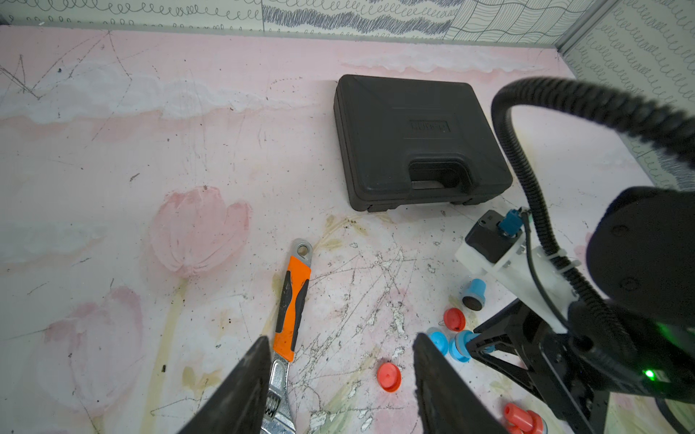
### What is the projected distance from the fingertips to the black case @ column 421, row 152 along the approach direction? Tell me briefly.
25.9 cm along the approach axis.

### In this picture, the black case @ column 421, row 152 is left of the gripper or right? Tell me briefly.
The black case @ column 421, row 152? right.

